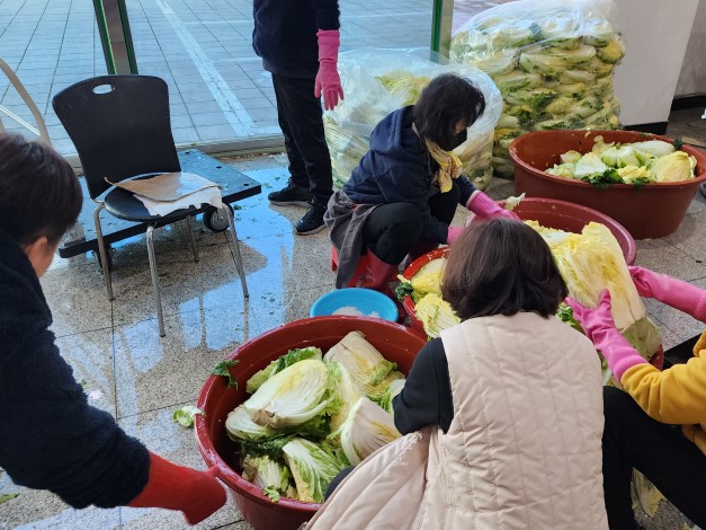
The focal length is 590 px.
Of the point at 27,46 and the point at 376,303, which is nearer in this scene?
the point at 376,303

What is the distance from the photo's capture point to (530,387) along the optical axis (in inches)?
43.0

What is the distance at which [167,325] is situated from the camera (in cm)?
266

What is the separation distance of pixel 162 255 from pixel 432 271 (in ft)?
5.04

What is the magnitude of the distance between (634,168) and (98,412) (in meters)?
3.10

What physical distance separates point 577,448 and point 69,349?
215 centimetres

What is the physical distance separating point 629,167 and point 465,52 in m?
1.46

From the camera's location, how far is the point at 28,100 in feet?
8.00

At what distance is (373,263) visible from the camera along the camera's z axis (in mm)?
2664

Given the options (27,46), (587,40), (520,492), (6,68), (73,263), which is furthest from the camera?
(27,46)

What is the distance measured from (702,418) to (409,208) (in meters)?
1.45

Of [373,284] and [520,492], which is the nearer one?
[520,492]

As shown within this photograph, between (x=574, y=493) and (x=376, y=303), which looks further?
(x=376, y=303)

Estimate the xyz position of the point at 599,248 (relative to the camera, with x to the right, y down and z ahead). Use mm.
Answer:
(933, -62, 2160)

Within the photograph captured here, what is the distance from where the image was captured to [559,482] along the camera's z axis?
1092 millimetres

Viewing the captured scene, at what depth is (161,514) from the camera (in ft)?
6.05

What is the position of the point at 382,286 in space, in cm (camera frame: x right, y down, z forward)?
(14, 10, 272)

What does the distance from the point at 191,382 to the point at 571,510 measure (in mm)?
1623

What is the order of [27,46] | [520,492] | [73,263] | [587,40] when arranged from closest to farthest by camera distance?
[520,492]
[73,263]
[587,40]
[27,46]

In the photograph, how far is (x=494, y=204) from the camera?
281cm

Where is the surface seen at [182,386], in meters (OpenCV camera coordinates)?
(-0.66, 0.47, 2.33)

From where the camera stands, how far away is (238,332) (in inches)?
103

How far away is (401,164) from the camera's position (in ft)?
7.91
